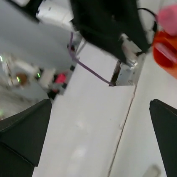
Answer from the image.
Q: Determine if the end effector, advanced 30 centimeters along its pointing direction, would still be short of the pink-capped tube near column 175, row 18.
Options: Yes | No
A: No
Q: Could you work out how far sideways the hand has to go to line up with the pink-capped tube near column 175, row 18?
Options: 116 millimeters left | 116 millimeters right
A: 116 millimeters right
